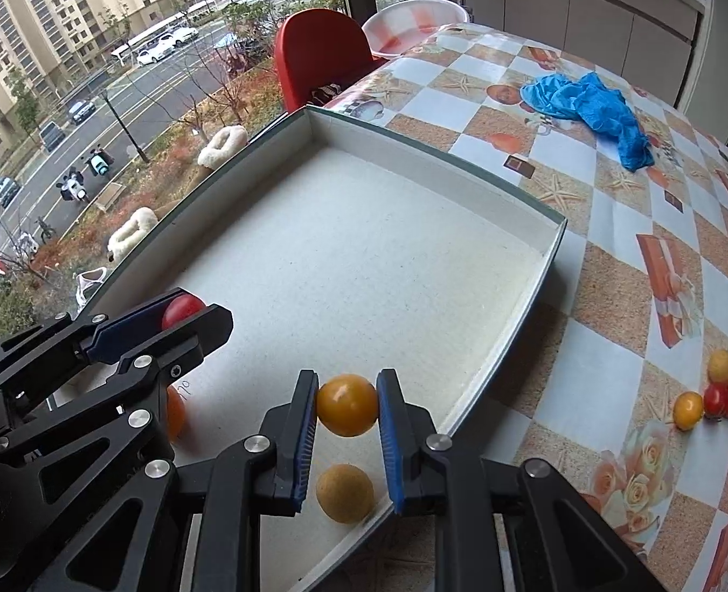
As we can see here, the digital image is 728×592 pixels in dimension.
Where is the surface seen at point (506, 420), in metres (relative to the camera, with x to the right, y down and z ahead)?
(0.072, 0.062, 0.148)

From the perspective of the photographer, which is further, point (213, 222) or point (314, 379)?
point (213, 222)

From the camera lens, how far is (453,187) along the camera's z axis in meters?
0.20

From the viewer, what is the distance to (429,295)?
0.596 feet

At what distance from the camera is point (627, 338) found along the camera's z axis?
156 millimetres

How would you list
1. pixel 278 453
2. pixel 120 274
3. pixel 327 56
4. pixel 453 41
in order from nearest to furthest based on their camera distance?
pixel 278 453, pixel 120 274, pixel 453 41, pixel 327 56

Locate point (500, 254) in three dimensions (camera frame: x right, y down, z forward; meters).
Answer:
(0.084, -0.026, 0.191)

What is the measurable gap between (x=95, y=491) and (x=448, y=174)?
23.0cm

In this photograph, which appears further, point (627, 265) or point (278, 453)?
point (627, 265)

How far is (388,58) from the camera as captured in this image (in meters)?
0.84

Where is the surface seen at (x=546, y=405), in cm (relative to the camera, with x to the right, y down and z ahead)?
(9.6, 5.6, 14.8)

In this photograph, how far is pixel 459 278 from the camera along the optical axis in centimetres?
18.5

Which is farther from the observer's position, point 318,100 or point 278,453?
point 318,100

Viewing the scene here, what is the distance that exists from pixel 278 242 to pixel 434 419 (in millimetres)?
143

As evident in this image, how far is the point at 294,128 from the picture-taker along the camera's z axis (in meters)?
0.23

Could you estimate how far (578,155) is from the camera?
235 mm

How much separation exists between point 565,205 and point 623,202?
0.220ft

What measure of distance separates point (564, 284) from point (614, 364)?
59mm

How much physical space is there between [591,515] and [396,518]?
0.11 metres

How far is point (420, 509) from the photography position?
0.217 ft

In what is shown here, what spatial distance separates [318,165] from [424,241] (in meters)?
0.11

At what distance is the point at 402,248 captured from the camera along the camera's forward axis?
0.20 metres

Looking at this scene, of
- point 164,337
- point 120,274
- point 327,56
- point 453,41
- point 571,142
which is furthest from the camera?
point 327,56
